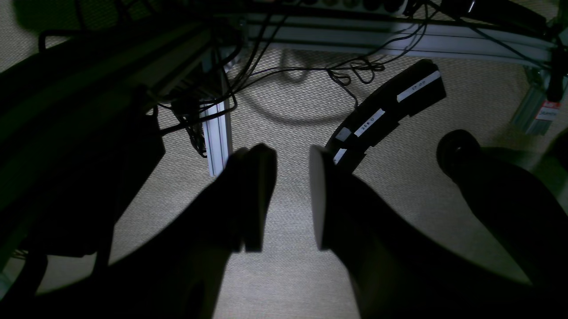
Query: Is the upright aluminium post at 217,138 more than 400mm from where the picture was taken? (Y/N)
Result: Y
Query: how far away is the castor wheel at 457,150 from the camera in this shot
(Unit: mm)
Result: 710
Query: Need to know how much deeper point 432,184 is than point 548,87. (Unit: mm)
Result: 249
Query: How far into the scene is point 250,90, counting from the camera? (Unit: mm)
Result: 646
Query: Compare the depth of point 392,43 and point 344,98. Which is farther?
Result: point 344,98
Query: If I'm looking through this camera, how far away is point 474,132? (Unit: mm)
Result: 715
